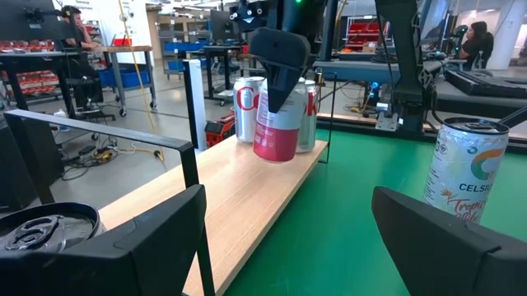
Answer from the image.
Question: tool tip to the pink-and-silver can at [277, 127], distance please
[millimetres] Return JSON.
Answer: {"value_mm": 268}

